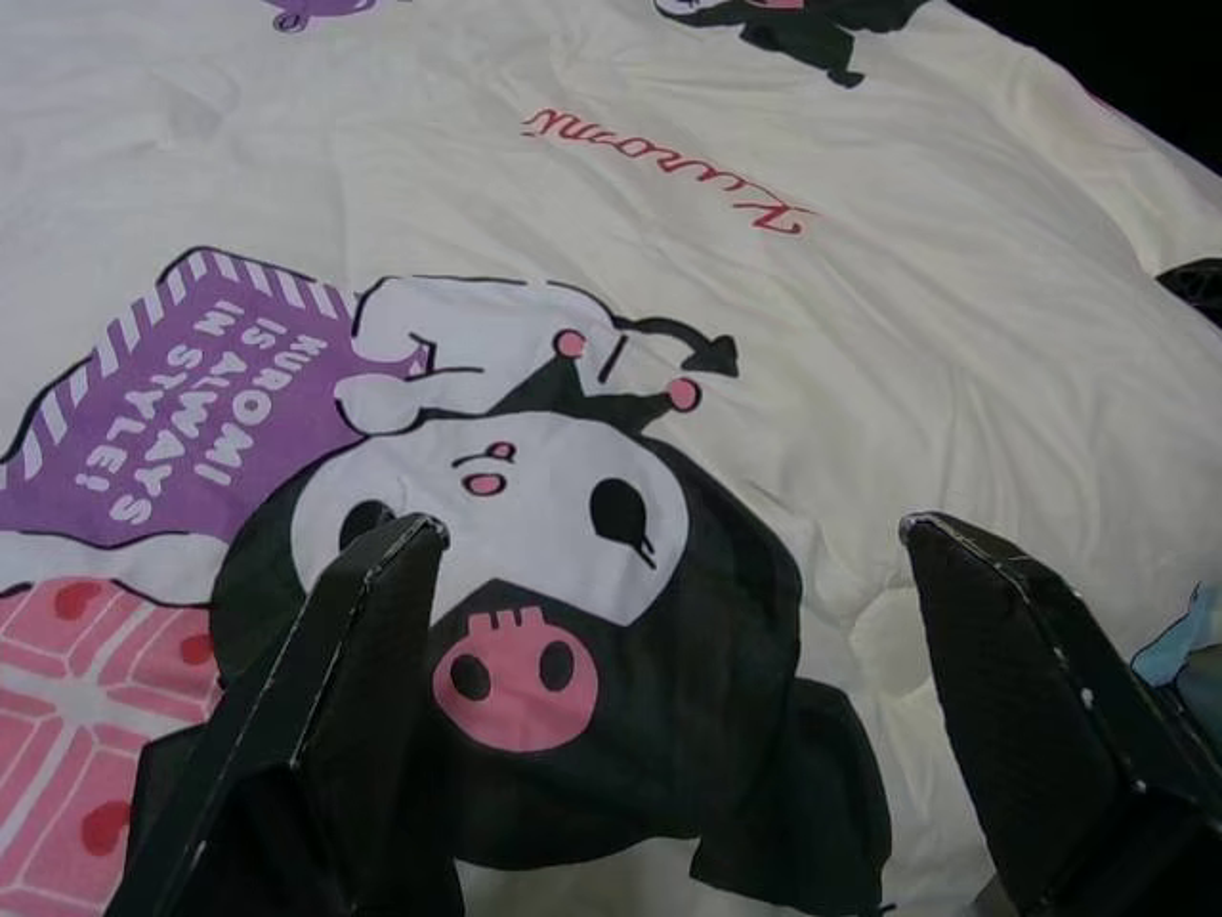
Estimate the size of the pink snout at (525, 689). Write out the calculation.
Physical size ~ 3.5 cm
Edge pixels: (463, 638), (579, 734)
Apparent size = sqrt((579 - 463)**2 + (734 - 638)**2) = 151 px
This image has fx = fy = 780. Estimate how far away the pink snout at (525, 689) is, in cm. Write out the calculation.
Distance = focal length * physical size / apparent size = 780 * 3.5 / 151 = 18.1 cm
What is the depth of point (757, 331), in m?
0.271
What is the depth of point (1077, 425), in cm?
27.2
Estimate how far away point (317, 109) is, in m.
0.349
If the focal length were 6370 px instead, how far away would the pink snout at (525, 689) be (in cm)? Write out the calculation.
Distance = focal length * physical size / apparent size = 6370 * 3.5 / 151 = 147.6 cm
